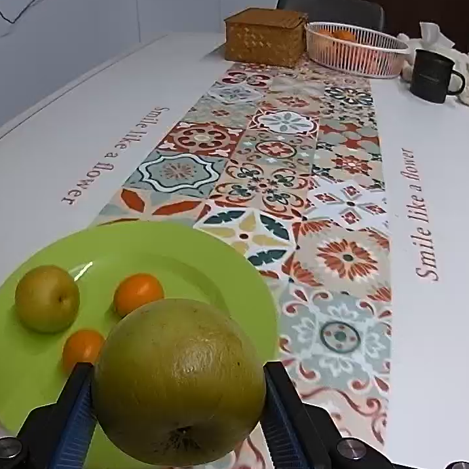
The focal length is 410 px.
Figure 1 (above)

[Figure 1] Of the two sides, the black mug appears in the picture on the right.
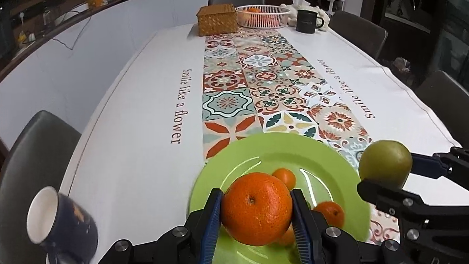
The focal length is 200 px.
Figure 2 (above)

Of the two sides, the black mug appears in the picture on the right.
